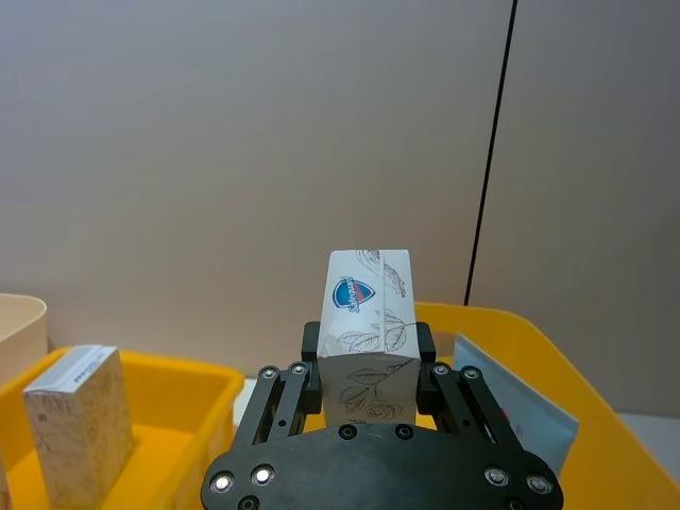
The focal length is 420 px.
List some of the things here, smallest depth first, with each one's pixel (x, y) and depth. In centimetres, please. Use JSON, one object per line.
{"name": "light blue packet", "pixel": [545, 430], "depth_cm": 17.7}
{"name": "yellow plastic bin", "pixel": [607, 466], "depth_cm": 27.0}
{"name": "yellow plastic bin", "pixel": [182, 410], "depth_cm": 37.6}
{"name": "beige plastic container", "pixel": [23, 340], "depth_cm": 39.9}

